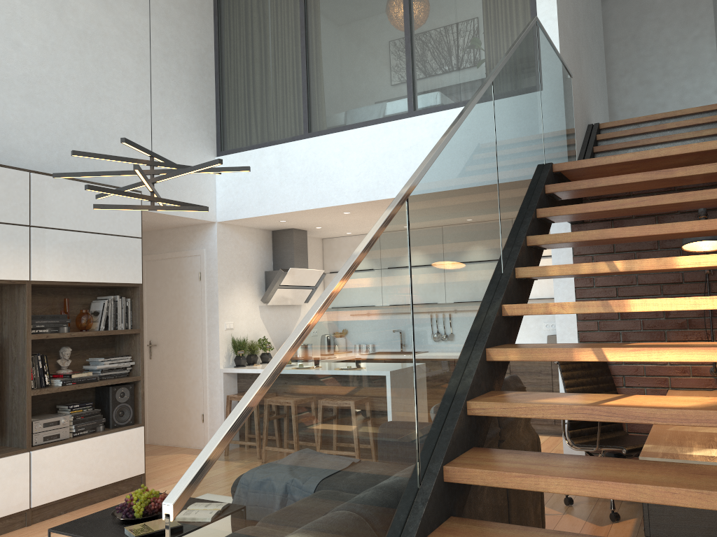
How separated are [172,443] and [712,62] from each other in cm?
811

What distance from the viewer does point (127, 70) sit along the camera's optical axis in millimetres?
5695

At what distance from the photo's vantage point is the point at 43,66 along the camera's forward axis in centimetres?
497

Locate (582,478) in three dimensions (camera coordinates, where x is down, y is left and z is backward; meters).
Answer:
(0.62, -0.66, -1.82)

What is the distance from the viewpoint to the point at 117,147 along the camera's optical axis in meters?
5.55

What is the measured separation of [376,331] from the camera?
1785mm

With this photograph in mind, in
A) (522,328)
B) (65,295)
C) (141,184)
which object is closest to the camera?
(141,184)

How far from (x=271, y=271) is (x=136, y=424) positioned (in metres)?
2.58

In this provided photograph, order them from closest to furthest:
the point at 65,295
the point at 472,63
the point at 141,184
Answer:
the point at 141,184
the point at 65,295
the point at 472,63

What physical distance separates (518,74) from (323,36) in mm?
3145

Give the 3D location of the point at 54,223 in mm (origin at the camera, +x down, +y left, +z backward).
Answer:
(-333, 2240, -4572)

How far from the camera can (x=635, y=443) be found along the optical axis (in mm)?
3965

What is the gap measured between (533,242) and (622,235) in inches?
16.6

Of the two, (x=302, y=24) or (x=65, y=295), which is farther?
(x=302, y=24)

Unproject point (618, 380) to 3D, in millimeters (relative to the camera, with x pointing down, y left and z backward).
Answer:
(833, -1929, -4605)

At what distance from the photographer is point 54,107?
5021 millimetres

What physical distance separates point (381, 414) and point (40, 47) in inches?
183

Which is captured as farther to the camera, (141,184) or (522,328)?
(522,328)

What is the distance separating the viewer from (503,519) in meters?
2.93

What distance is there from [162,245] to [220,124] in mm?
1520

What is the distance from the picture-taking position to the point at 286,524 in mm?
1360

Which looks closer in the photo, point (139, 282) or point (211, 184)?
point (139, 282)

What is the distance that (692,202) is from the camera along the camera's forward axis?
3082mm
